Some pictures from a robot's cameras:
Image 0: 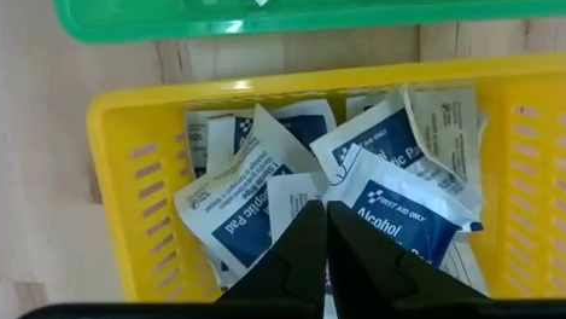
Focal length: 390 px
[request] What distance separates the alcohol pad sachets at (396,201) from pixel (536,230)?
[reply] 55 millimetres
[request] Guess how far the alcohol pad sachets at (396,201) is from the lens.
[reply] 130 millimetres
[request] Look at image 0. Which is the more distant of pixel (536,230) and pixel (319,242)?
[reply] pixel (536,230)
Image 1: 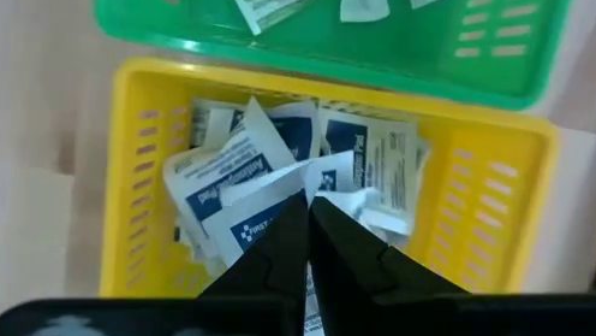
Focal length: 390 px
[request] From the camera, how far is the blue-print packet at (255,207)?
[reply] 150 millimetres
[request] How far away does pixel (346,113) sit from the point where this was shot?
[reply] 168 millimetres
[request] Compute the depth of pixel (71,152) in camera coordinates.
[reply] 189 millimetres
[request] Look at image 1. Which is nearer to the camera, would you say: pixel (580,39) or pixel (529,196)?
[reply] pixel (529,196)
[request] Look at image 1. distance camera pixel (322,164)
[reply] 156 millimetres
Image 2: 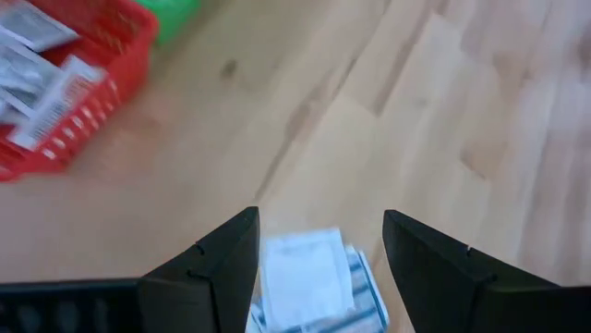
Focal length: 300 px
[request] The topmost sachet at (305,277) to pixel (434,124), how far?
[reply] 213 millimetres
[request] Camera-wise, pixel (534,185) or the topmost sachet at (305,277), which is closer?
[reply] the topmost sachet at (305,277)
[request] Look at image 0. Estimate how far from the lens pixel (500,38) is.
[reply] 145 millimetres
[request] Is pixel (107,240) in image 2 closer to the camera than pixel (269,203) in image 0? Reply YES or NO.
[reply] NO
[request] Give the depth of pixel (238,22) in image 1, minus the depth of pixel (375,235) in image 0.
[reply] 89 millimetres
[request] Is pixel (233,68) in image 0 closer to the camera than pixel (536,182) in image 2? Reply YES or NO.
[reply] YES
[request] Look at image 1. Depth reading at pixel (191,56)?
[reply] 177 millimetres
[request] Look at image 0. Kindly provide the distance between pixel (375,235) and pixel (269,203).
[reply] 52 millimetres
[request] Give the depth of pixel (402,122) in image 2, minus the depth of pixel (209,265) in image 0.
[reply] 139 millimetres
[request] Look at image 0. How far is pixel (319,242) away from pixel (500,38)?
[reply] 118 millimetres
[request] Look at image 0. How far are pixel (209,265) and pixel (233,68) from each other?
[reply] 84 millimetres
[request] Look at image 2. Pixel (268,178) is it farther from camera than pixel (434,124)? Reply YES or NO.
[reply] NO
